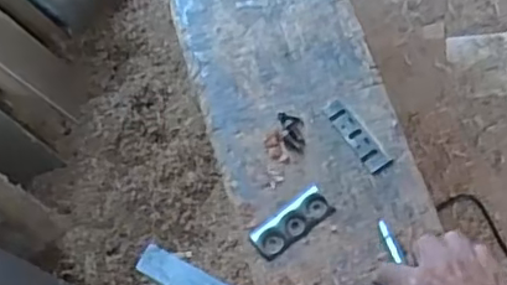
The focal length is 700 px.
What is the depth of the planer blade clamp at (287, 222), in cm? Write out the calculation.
Edges: (256, 250), (325, 197)
Actual size ≈ 8.1 cm
Size in pixels = √((325 - 256)² + (250 - 197)²) = 87 px
Distance from the camera = focal length × actual size / size in pixels = 700 × 8.1 / 87 = 65.2 cm
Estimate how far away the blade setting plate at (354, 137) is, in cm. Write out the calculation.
Edges: (329, 102), (384, 169)
Actual size ≈ 8.2 cm
Size in pixels = √((384 - 329)² + (169 - 102)²) = 87 px
Distance from the camera = focal length × actual size / size in pixels = 700 × 8.2 / 87 = 66.0 cm
